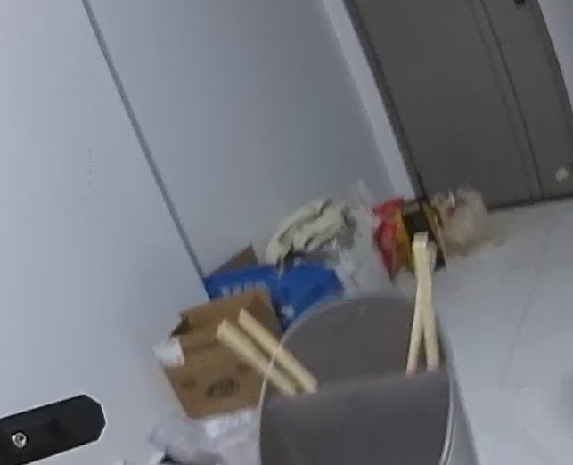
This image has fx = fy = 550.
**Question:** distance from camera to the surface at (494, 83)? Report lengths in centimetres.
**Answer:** About 220.2 cm

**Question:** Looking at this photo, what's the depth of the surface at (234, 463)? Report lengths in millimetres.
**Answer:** About 1034 mm

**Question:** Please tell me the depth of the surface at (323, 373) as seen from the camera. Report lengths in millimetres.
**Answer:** About 297 mm

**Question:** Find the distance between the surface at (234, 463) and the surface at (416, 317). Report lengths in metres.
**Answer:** About 0.897 m

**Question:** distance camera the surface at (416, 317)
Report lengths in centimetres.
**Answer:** About 26.1 cm

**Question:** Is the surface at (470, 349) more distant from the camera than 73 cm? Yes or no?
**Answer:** Yes

